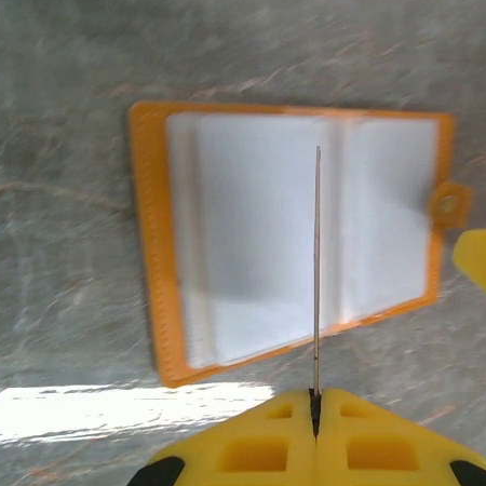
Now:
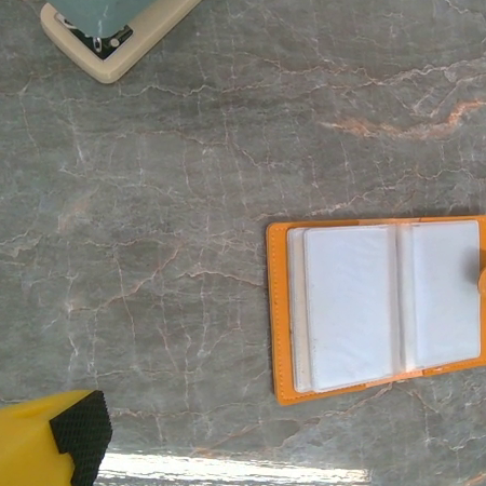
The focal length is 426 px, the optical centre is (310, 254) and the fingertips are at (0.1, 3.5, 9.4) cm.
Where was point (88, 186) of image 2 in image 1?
out of view
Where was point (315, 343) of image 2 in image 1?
[220, 296]
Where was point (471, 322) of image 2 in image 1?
[418, 254]
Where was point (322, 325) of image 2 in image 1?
[229, 267]
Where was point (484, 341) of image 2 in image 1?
[430, 277]
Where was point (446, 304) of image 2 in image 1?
[392, 231]
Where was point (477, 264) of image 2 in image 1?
[432, 178]
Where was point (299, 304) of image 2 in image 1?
[192, 237]
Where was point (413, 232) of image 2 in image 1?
[358, 130]
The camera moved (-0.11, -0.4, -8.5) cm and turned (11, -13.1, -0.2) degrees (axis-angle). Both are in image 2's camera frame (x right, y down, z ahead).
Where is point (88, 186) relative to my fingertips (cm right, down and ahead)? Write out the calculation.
Match in image 1: out of view, so can't triangulate
Estimated depth ≈ 21.0 cm
Right of the camera = (x − centre x) × depth / focal length = (88 − 310) × 21.0 / 426 = -10.9 cm
Down from the camera = (y − centre y) × depth / focal length = (186 − 254) × 21.0 / 426 = -3.4 cm
From the fingertips = (right, down, depth) − fingertips = (-10.9, -3.4, 21.0) − (0.1, 3.5, 9.4) = (-11.0, -6.9, 11.6) cm
Between the fingers? no
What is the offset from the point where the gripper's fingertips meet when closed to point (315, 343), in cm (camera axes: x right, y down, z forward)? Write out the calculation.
Match in image 1: (220, 296)
Lens distortion: small
Corrected for the turn = (220, 296) rotated by (-11, 13.1, 0.2) degrees = (317, 380)
Disparity in y = 380 − 343 = 37 px
Pixels from centre = 380 − 254 = 126 px
Depth = (focal length × move down − pixels from centre × move ahead) / disparity = (426 × (-0.4) − 126 × (-8.5)) / 37 = (-170.4 − (-1071)) / 37 = 900.6 / 37 = 24.3 cm
Right of the camera = (x − centre x) × depth / focal length = (315 − 310) × 24.3 / 426 = 0.3 cm
Down from the camera = (y − centre y) × depth / focal length = (343 − 254) × 24.3 / 426 = 5.1 cm
From the fingertips = (right, down, depth) − fingertips = (0.3, 5.1, 24.3) − (0.1, 3.5, 9.4) = (0.2, 1.6, 14.9) cm
Between the fingers? no
